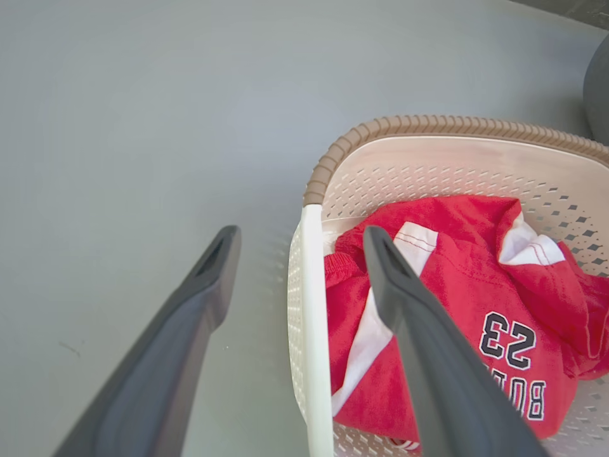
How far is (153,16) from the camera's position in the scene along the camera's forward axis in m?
0.298

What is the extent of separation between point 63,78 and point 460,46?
1.552 feet

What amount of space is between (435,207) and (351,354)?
139mm

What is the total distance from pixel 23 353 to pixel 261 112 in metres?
0.284

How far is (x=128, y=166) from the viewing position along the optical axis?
0.865ft

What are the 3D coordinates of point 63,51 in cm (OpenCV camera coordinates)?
(-22.5, -16.6, 26.6)

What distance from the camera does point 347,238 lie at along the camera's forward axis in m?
0.267

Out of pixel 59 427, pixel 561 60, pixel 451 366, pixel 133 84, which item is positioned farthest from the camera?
pixel 561 60

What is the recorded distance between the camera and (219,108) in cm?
29.9

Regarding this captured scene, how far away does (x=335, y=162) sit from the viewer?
0.527 ft

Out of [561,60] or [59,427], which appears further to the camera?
[561,60]

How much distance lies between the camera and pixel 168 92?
287 millimetres

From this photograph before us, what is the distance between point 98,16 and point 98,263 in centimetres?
24.4

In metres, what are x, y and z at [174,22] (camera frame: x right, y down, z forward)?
(-0.134, -0.213, 0.303)

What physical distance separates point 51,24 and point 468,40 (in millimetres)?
497

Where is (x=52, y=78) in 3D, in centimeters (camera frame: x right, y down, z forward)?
(-22.8, -13.6, 25.8)

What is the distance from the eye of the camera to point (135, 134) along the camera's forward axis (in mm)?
270

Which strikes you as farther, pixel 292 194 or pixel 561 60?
pixel 561 60

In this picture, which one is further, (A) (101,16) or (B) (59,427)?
(A) (101,16)

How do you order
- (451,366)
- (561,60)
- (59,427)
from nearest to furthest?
1. (451,366)
2. (59,427)
3. (561,60)

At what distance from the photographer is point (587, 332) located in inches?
8.50

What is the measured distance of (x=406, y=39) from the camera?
1.279 feet

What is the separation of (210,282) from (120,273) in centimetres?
20.6
